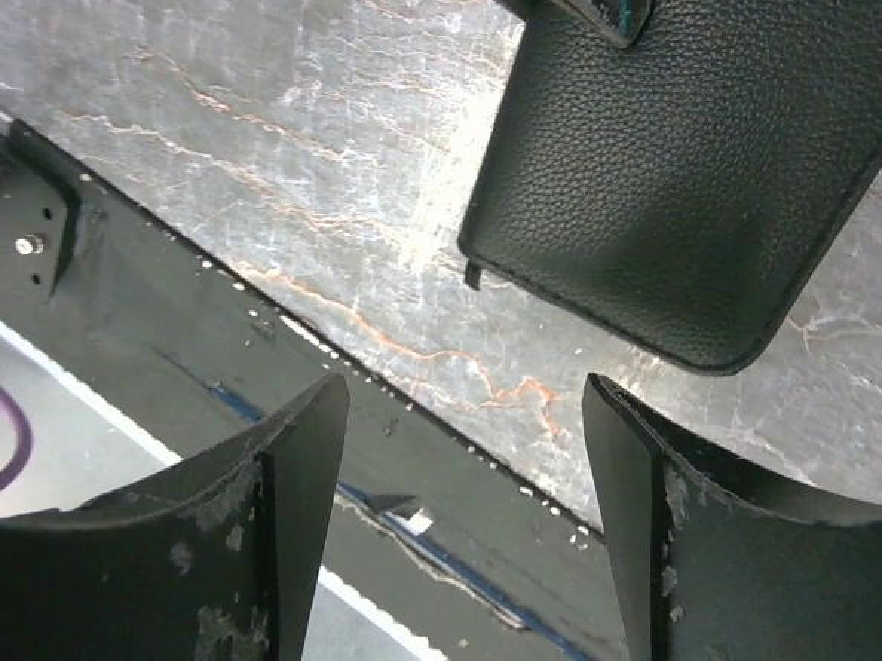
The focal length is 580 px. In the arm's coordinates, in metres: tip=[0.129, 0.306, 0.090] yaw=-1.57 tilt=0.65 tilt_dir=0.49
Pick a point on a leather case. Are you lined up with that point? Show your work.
Leather case: at (671, 178)
Spot straight below the gripper: (538, 301)
Error right in the image ~ 0.045 m
Error up in the image ~ 0.050 m
Image right, in the arm's axes = (cos(yaw), sin(yaw)) = (cos(-1.57), sin(-1.57)) = (0.001, -1.000)
Image up, in the arm's axes = (-sin(yaw), cos(yaw)) = (1.000, 0.001)
Move = error right * image right + error up * image up = 0.045 * (0.001, -1.000) + 0.050 * (1.000, 0.001) = (0.050, -0.045) m
Target = tip + move = (0.129, 0.306) + (0.050, -0.045) = (0.179, 0.261) m
Distance to move = sqrt(0.050**2 + (-0.045)**2) = 0.067 m
Lined up (within 0.02 m)? 0.067 >= 0.02, so no
